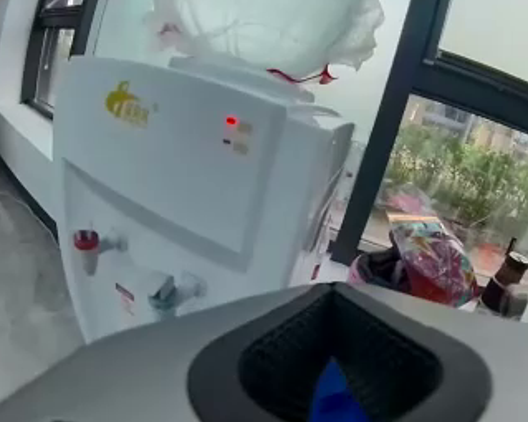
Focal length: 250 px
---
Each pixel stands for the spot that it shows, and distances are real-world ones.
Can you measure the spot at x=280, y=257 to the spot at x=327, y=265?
About 27 in

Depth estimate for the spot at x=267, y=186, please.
About 6 in

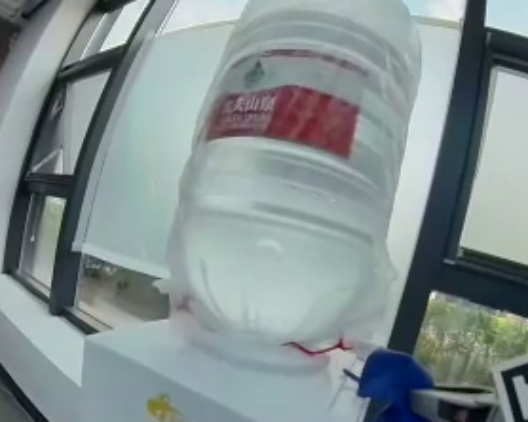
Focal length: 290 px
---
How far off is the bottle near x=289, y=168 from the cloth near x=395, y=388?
About 10 in

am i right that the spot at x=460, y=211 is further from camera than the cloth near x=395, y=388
Yes

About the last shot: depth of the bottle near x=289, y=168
About 10 in

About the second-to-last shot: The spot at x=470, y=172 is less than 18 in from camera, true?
No

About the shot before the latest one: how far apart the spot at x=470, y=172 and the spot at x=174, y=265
About 37 in

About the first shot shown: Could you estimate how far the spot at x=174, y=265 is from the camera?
About 10 in

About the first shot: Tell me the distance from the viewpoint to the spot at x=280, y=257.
About 7 in

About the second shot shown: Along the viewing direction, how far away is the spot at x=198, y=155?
About 12 in

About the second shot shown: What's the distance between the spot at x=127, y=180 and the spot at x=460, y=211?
About 57 in

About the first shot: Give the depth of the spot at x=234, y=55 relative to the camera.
About 9 in

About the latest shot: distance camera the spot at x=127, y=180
About 58 in

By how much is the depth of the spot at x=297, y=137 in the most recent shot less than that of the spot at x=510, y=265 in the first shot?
9 in

